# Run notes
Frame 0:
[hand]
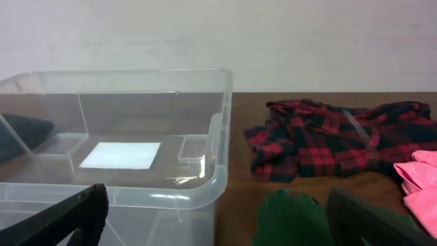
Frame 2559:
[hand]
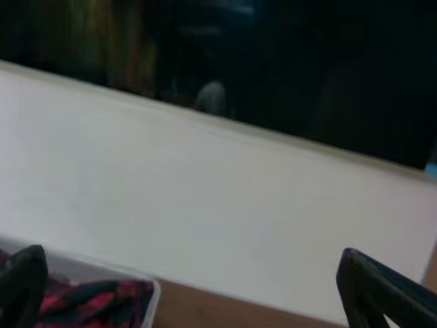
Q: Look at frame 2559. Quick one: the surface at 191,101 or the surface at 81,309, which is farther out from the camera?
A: surface at 191,101
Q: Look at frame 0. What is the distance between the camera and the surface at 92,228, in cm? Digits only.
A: 8.6
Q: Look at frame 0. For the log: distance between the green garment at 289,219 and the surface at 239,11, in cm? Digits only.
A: 45.5
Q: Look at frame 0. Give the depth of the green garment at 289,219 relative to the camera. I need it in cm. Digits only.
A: 26.1
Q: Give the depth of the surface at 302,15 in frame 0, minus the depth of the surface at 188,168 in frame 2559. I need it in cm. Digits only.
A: -12.3
